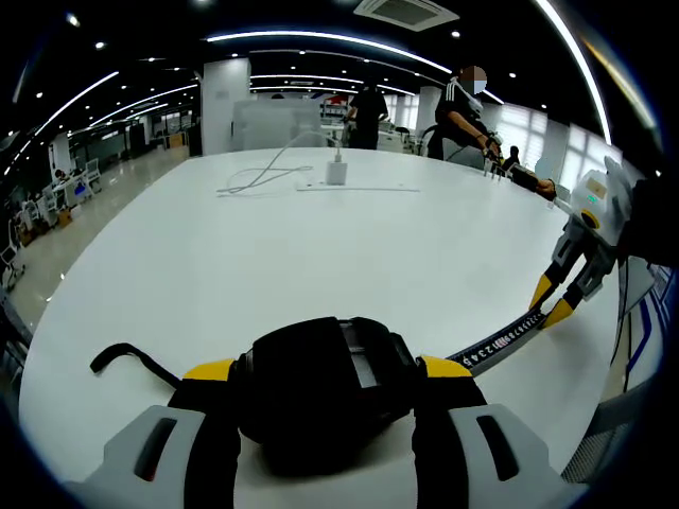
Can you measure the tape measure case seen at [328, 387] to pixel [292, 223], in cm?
It comes to 28 cm.
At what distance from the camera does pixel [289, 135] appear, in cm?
Somewhere near 99 cm.
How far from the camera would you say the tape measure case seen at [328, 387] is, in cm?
The camera is 6 cm from the tape measure case seen at [328, 387].
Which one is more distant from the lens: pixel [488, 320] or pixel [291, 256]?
pixel [291, 256]
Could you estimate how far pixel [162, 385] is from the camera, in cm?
Pixel [162, 385] sits about 11 cm away.
